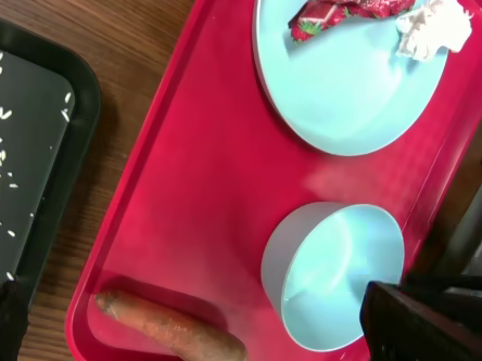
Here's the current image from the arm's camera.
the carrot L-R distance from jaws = 1.5 cm left
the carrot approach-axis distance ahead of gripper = 9.9 cm
